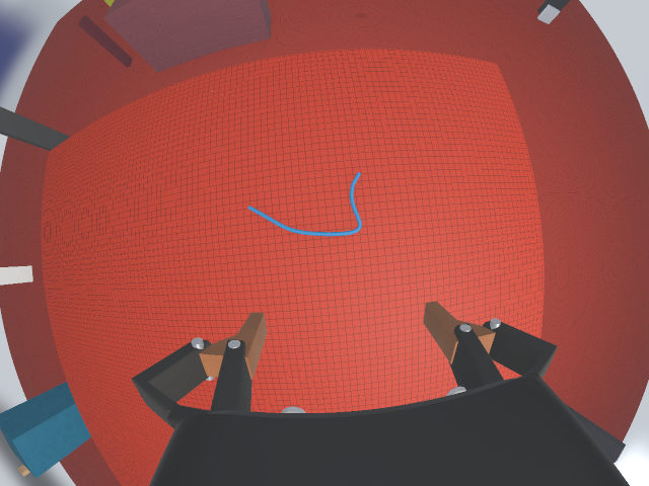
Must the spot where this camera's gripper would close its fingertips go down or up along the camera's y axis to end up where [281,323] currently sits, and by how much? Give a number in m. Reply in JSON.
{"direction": "down", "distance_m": 0.065}

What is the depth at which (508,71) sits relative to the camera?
44.36 inches

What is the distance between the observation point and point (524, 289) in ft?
0.954

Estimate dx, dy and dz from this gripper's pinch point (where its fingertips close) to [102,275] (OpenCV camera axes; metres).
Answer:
(-0.381, 0.020, 0.199)

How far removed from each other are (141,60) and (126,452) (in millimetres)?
2255

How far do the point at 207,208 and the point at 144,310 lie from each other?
18.8 cm

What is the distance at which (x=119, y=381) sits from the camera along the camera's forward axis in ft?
1.007

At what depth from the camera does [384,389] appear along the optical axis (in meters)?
0.295

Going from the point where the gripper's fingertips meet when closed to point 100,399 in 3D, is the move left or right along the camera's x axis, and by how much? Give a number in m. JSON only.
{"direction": "left", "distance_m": 0.474}

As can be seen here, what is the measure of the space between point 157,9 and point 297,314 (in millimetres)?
1567

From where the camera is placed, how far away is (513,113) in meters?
0.295

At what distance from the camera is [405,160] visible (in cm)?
29.9

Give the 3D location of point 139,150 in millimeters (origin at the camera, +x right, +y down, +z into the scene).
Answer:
(-294, -147, 311)

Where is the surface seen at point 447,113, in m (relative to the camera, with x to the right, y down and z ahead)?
(0.174, -0.182, 0.298)

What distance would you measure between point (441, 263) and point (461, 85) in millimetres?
275

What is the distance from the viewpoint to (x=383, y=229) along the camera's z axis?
29.9 cm

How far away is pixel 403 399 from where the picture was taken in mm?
294

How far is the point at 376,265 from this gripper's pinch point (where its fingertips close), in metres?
0.195

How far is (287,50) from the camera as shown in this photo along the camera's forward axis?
116.7 centimetres

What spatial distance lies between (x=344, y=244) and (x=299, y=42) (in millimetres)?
1478

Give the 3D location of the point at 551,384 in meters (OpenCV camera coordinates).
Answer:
(1.600, 0.999, 1.084)

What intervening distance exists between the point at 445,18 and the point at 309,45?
3.375ft
